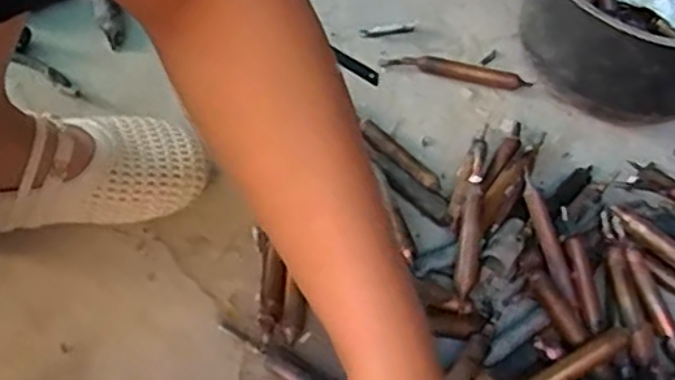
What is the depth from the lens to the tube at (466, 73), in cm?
78.8
